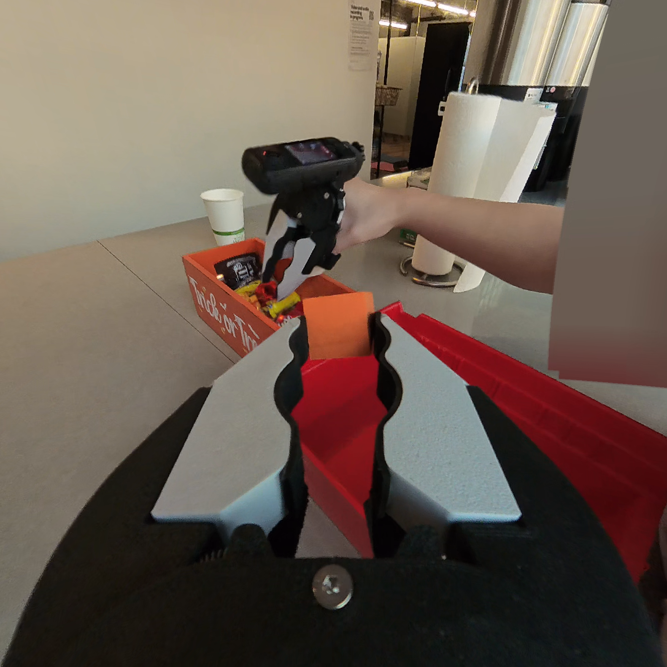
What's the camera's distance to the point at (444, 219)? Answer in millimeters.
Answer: 428
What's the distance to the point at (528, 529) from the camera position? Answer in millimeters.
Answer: 58
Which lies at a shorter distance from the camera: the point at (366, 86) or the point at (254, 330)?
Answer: point at (254, 330)
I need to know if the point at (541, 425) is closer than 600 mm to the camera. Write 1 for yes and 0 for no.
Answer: 1
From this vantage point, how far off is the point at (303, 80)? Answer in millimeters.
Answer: 2473
